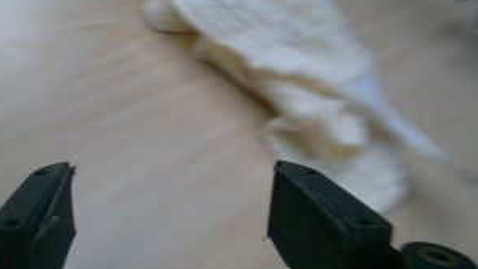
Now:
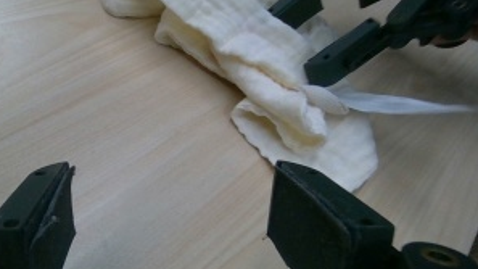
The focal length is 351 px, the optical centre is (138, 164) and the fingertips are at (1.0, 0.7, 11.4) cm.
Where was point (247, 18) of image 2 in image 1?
[280, 32]
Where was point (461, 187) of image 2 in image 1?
out of view
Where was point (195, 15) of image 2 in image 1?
[225, 35]
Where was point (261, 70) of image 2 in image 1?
[295, 81]
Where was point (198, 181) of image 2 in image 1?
[226, 192]
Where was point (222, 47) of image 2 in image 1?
[253, 63]
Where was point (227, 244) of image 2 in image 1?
[251, 252]
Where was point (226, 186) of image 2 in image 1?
[253, 199]
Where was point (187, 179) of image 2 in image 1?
[215, 190]
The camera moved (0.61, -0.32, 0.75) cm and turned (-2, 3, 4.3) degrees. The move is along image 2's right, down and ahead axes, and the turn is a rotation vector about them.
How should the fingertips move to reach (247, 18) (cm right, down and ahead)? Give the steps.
Same point in image 1: (280, 32)
Lens distortion: small
Without the rotation = (280, 32) rotated by (2, -3, -4.3) degrees = (250, 11)
Parallax in y = 11 - 18 = -7 px, too small to triangulate
Depth by eye: about 20.2 cm
Right of the camera = (x - centre x) * depth / focal length = (247 - 138) * 20.2 / 351 = 6.3 cm
Down from the camera = (y - centre y) * depth / focal length = (18 - 164) * 20.2 / 351 = -8.4 cm
From the fingertips = (right, down, depth) - fingertips = (6.3, -8.4, 20.2) - (1.0, 0.7, 11.4) = (5.3, -9.1, 8.8) cm
Between the fingers? no
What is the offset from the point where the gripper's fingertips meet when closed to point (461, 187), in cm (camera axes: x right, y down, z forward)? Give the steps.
Same point in image 1: out of view, so can't triangulate
Depth by eye: about 21.0 cm
Right of the camera: about 19.5 cm
Down from the camera: about 1.4 cm
From the fingertips = (right, down, depth) - fingertips = (19.5, 1.4, 21.0) - (1.0, 0.7, 11.4) = (18.5, 0.7, 9.6) cm
Between the fingers? no
